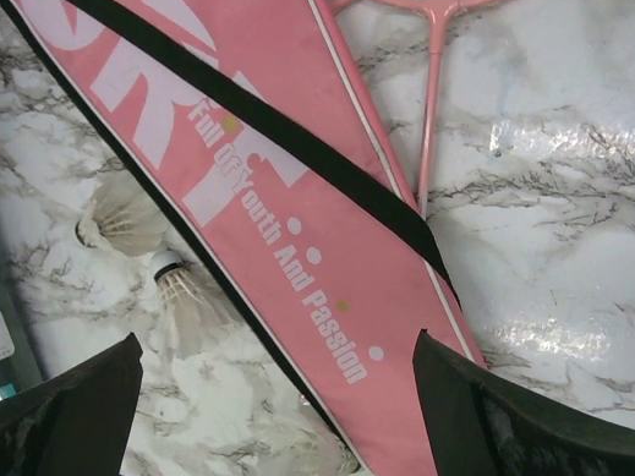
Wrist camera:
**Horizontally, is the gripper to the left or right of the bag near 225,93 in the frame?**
right

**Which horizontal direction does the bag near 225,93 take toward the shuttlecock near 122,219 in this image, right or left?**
left

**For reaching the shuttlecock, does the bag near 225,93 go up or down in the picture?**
down

